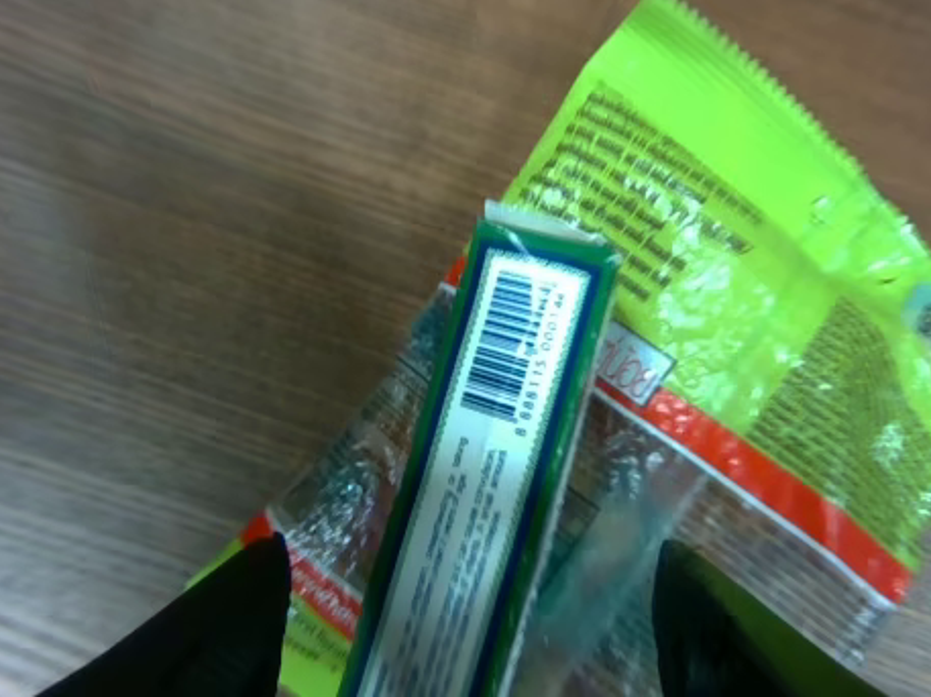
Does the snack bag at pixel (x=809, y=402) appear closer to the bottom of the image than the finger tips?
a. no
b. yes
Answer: a
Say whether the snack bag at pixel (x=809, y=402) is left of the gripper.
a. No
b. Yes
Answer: a
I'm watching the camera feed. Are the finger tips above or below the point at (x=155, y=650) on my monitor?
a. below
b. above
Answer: b
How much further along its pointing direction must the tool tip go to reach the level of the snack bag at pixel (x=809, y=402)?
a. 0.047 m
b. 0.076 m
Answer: a
